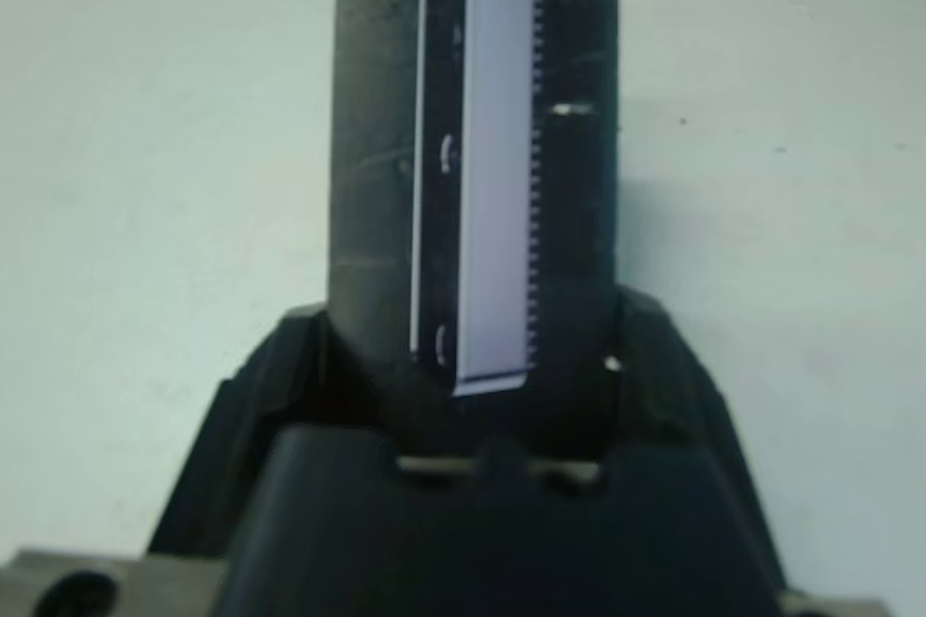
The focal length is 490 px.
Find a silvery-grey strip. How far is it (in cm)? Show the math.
Position in the image: (502, 163)
Edge pixels: (461, 168), (530, 170)
Span in the image = sqrt((530 - 461)**2 + (170 - 168)**2) = 69 px
True span ~ 1.3 cm
Depth = focal length * true span / span in the image = 490 * 1.3 / 69 = 9.2 cm
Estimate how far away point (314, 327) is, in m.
0.100
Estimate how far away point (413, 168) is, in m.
0.092
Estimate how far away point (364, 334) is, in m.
0.098
